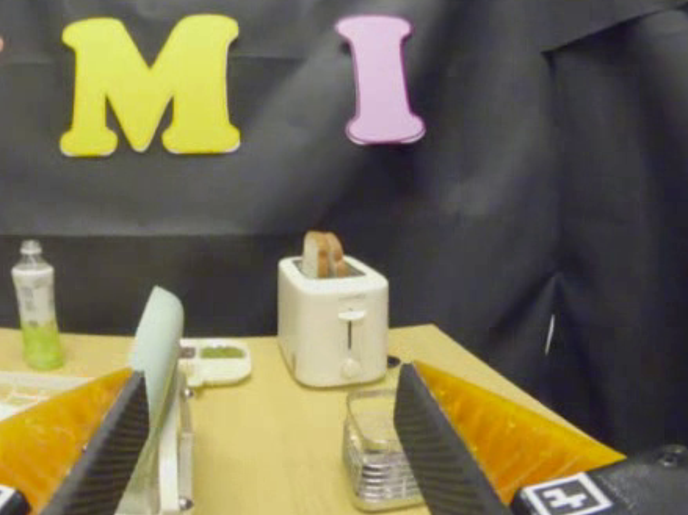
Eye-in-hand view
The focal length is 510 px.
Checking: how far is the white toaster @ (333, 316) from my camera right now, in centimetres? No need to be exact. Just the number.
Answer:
63
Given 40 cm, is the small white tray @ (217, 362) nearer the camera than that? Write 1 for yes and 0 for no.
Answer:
0
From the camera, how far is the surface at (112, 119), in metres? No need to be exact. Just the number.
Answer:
0.80
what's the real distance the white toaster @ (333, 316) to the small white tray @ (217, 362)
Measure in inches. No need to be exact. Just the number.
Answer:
8
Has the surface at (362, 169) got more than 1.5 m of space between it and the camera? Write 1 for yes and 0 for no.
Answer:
0
